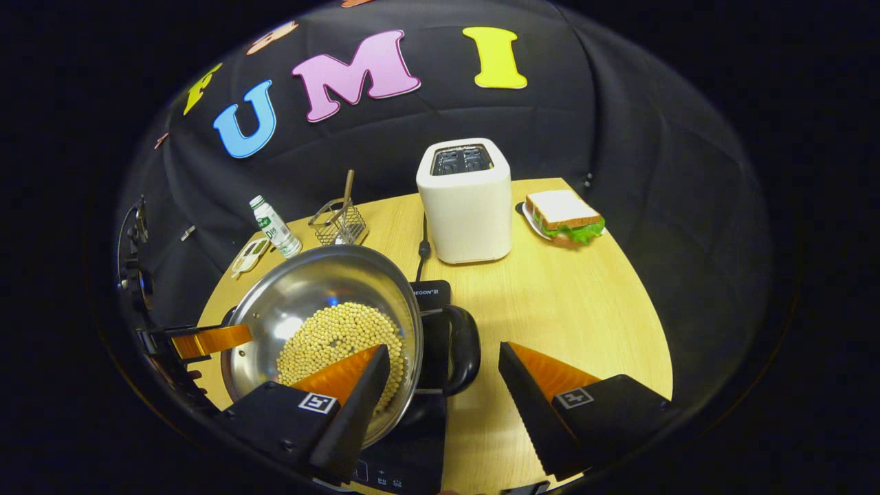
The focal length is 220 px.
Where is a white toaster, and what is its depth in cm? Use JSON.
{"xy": [463, 176], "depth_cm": 25.6}
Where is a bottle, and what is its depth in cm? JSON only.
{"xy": [270, 222], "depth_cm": 42.0}
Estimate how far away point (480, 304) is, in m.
0.30
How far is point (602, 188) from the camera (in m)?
0.64
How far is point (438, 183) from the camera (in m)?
0.26
